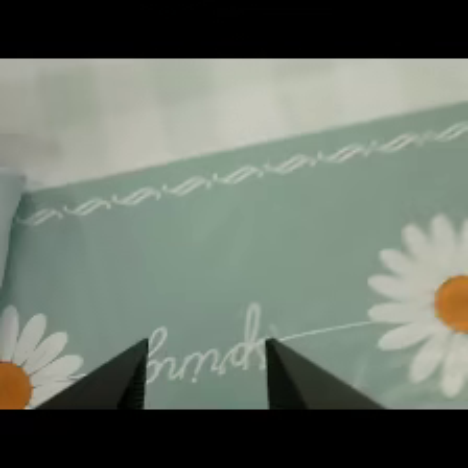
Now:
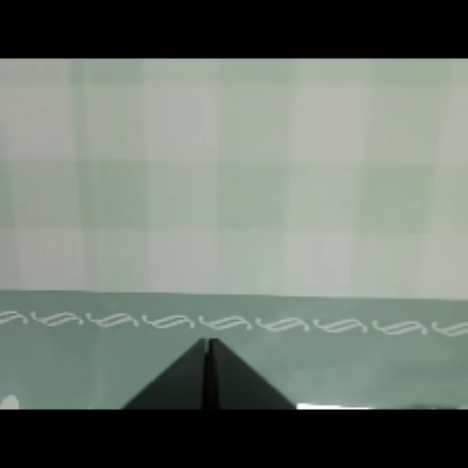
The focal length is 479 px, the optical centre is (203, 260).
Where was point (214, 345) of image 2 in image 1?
on the gripper
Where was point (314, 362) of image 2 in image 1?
[293, 218]
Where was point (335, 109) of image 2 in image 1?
out of view
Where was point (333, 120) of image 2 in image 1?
out of view
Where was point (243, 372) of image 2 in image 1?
on the gripper
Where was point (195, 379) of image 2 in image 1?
on the gripper
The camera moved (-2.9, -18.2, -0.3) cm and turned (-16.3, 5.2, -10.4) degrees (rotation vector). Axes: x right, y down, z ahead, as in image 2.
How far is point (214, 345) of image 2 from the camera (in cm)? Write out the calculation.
In image 1: it moves with the camera, so can't triangulate
Depth ≈ 18.7 cm
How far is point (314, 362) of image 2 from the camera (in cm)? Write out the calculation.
In image 1: (293, 218)
Lens distortion: small
Without the rotation = (293, 218) rotated by (16.3, -5.2, 10.4) degrees = (272, 90)
Disparity in y = 90 − 362 = -272 px
Pixels from centre = 90 − 260 = -170 px
Depth = (focal length × move down − pixels from centre × move ahead) ÷ disparity = (479 × (-18.2) − (-170) × (-0.3)) ÷ (-272) = (-8717.8 − 51) ÷ (-272) = -8768.8 ÷ (-272) = 32.2 cm
